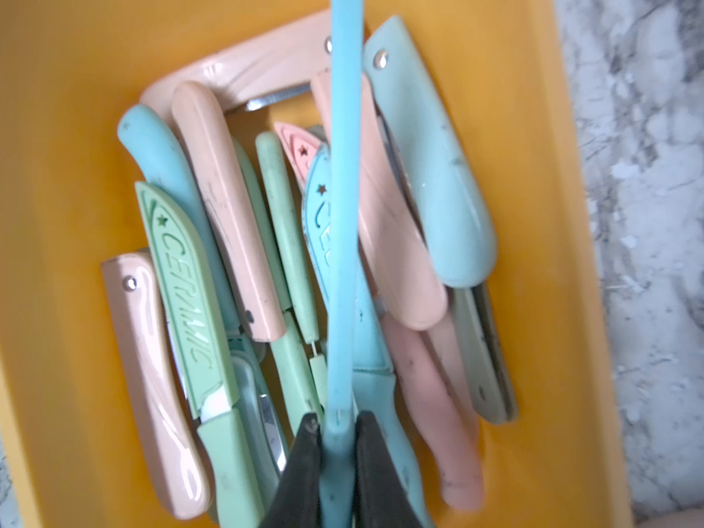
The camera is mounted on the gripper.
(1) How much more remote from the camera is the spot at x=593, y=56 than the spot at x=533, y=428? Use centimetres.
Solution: 3.8 cm
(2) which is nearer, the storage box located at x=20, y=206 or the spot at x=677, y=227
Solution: the storage box located at x=20, y=206
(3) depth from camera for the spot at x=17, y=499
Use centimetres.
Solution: 7.5 cm
